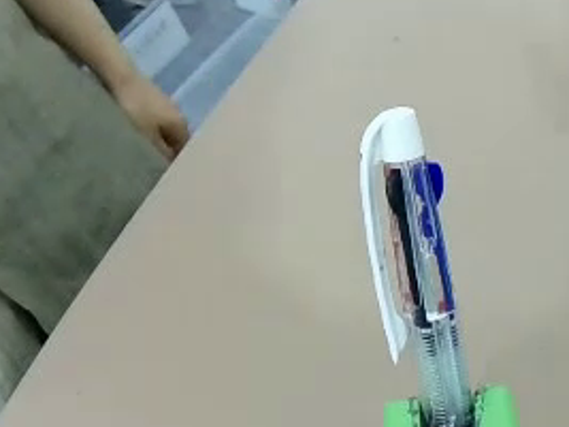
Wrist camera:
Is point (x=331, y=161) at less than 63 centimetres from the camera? yep
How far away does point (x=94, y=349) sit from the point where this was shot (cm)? approximately 39.4 centimetres
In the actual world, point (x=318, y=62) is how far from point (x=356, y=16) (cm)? approximately 4.4 centimetres
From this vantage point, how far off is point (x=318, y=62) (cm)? approximately 45.9 centimetres
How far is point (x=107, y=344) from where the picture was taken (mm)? approximately 394 millimetres
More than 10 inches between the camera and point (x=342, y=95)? yep
